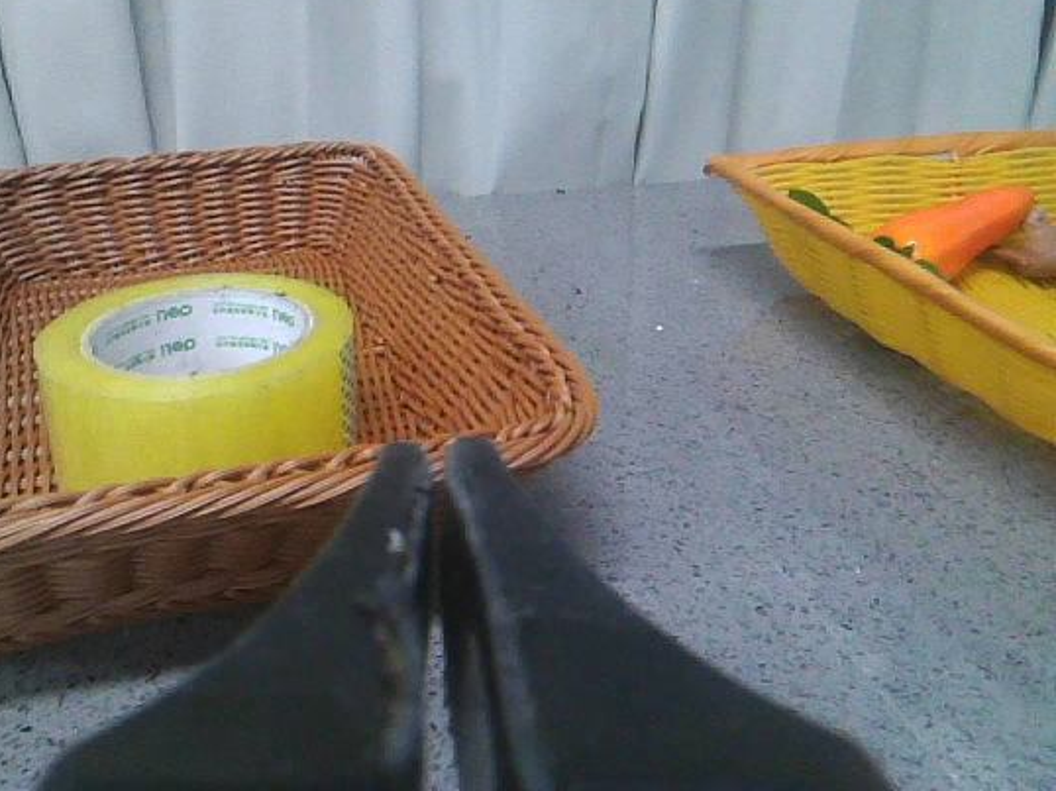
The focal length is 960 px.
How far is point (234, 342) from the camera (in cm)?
39.1
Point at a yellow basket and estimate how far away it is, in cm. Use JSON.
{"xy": [980, 330], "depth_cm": 36.0}
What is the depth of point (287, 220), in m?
0.560
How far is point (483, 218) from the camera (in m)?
0.658
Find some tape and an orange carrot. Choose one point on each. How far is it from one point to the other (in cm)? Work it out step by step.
Tape: pixel (124, 393), depth ≈ 30.1 cm
Orange carrot: pixel (945, 236), depth ≈ 49.7 cm
Difference in the image plane ≈ 36.2 cm
Depth difference = 49.7 - 30.1 = 19.6 cm
Straight-line distance = √(difference in the image plane² + depth difference²) = √(36.2² + 19.6²) = 41.2 cm
